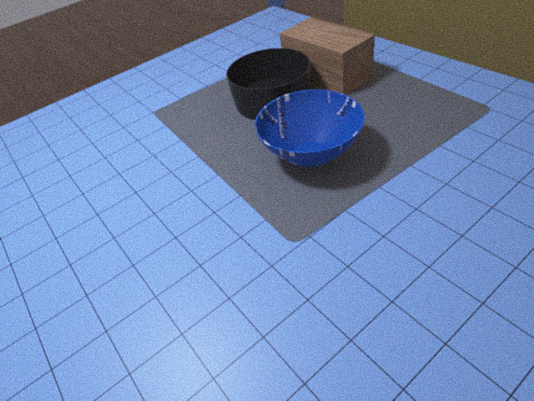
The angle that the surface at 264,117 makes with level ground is 68°.
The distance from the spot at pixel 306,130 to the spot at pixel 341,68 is 10.6 cm.
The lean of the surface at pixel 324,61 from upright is 0°.
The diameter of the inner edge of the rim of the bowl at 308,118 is 11.5 cm.
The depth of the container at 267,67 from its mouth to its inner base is 4.4 cm.
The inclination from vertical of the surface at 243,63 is 3°.
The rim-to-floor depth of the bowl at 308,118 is 4.9 cm.
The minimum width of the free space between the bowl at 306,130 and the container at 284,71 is 2.5 cm.
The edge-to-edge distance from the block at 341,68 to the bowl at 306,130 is 6.9 cm.
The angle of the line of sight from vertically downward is 46°.
